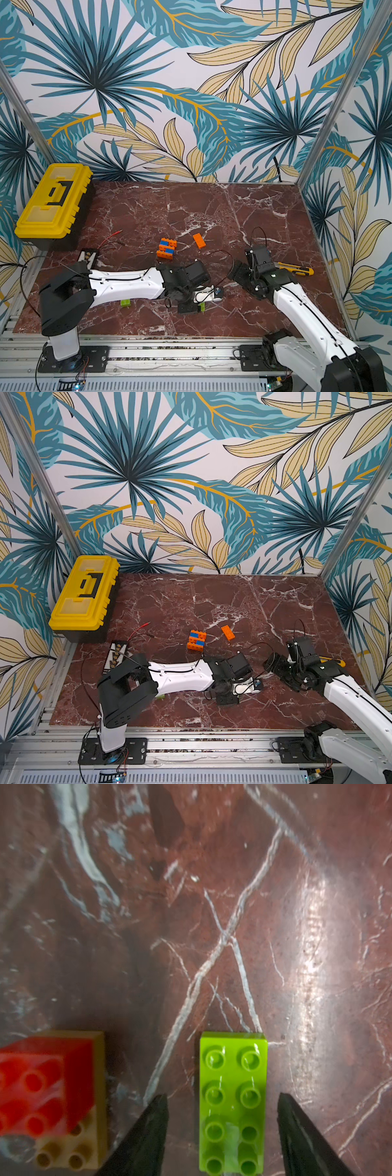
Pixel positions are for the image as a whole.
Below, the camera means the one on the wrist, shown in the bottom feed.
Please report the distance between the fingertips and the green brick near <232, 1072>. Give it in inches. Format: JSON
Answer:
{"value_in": 0.5}
